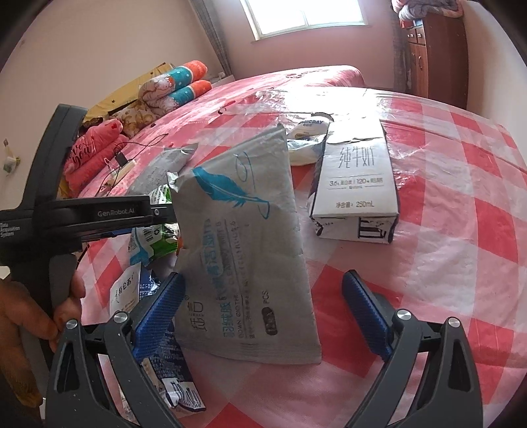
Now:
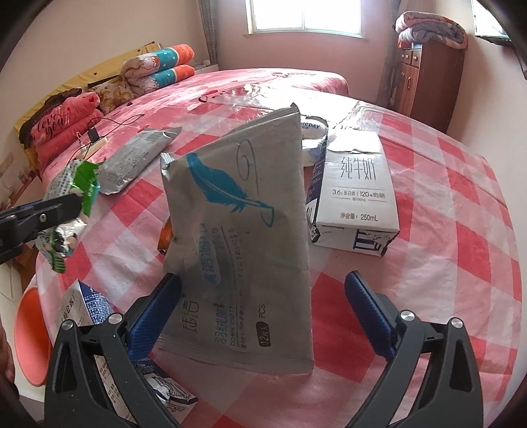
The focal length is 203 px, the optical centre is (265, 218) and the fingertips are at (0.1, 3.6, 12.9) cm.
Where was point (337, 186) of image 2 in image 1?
[334, 177]
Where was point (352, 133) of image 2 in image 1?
[352, 123]
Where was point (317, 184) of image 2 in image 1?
[317, 178]
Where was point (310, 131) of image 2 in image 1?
[314, 127]
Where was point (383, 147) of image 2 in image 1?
[389, 131]
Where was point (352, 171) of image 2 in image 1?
[350, 160]
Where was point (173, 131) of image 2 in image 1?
[190, 147]
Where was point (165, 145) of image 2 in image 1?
[185, 161]
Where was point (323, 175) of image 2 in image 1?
[321, 169]
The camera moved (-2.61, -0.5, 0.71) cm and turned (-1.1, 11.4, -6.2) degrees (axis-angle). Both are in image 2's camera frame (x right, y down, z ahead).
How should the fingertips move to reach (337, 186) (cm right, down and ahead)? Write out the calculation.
Match in image 1: (334, 177)
Lens distortion: small
With the camera's turn undone = (334, 177) rotated by (1.1, -11.4, 6.2) degrees = (295, 180)
Disparity in x = 295 - 337 = -42 px
Pixels from centre = 295 - 265 = 30 px
Depth = (focal length * move right - pixels from centre * move ahead) / disparity = (203 * (-2.61) - 30 * 0.71) / (-42) = (-529.83 - 21.3) / (-42) = -551.13 / (-42) = 13.1 cm
Right of the camera: about 4.9 cm
Down from the camera: about -2.2 cm
From the fingertips = (right, down, depth) - fingertips = (4.9, -2.2, 13.1) - (0.1, 3.6, 12.9) = (4.8, -5.8, 0.2) cm
Would closing now pinch that exact spot? no
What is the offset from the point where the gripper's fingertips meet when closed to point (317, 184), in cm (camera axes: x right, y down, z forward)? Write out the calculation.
Match in image 1: (317, 178)
Lens distortion: small
With the camera's turn undone = (317, 178) rotated by (1.1, -11.4, 6.2) degrees = (280, 179)
Disparity in x = 280 - 317 = -37 px
Pixels from centre = 280 - 265 = 15 px
Depth = (focal length * move right - pixels from centre * move ahead) / disparity = (203 * (-2.61) - 15 * 0.71) / (-37) = (-529.83 - 10.65) / (-37) = -540.48 / (-37) = 14.6 cm
Right of the camera: about 3.9 cm
Down from the camera: about -2.5 cm
From the fingertips = (right, down, depth) - fingertips = (3.9, -2.5, 14.6) - (0.1, 3.6, 12.9) = (3.8, -6.1, 1.7) cm
Would closing now pinch that exact spot? no
